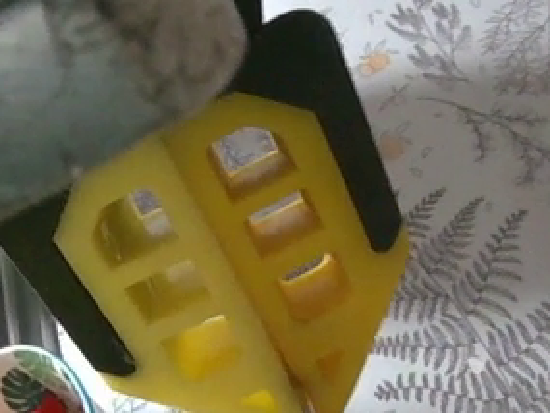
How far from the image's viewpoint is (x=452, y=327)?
330mm

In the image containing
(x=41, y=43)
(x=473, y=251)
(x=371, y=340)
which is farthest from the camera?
(x=473, y=251)

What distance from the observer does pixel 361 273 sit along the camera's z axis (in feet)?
0.372

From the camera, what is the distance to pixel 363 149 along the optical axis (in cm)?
10.4

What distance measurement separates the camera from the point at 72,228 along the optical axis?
0.098m

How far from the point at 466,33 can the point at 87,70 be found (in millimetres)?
397

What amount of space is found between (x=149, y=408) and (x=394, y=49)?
228 millimetres

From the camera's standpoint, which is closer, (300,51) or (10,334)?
(300,51)

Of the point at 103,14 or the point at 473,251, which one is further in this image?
the point at 473,251

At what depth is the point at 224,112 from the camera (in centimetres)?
9.6

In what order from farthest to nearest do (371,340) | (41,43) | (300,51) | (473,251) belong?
(473,251)
(371,340)
(300,51)
(41,43)

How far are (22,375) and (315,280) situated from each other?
24.8 centimetres

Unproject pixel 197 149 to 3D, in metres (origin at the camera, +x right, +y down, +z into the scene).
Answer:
(-0.010, -0.007, 0.098)

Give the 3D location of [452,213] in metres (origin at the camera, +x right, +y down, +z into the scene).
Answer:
(0.081, 0.003, 0.357)

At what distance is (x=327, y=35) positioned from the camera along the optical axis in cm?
9.5

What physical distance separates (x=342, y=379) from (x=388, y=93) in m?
0.296

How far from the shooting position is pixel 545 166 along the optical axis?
355 mm

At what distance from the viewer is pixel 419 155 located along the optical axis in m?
0.377

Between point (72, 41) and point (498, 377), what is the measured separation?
30.7 centimetres

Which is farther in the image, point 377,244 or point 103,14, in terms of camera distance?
point 377,244

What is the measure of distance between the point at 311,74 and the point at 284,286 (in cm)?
3.5

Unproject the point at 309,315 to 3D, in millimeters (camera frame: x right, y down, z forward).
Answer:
(5, 16, 116)

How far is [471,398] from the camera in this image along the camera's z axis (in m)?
0.313
